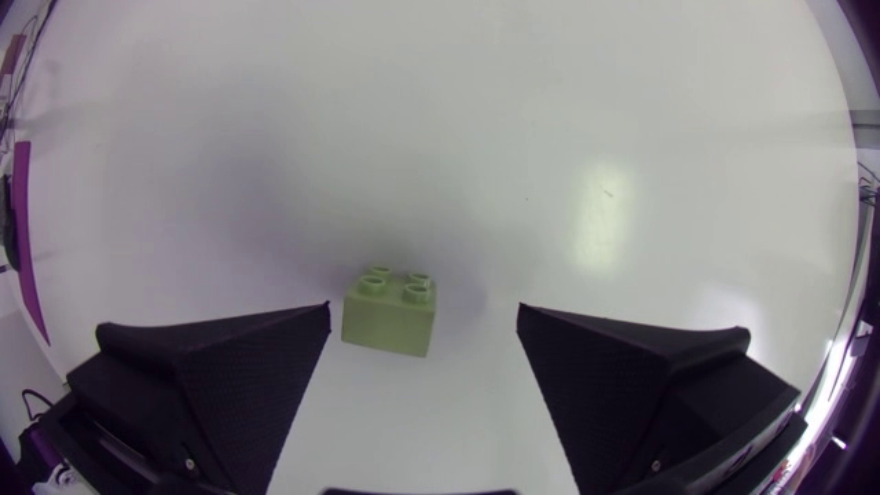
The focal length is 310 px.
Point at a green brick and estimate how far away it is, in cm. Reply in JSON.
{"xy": [389, 301], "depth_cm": 10.5}
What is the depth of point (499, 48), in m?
0.118
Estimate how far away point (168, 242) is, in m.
0.138
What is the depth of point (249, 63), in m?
0.123
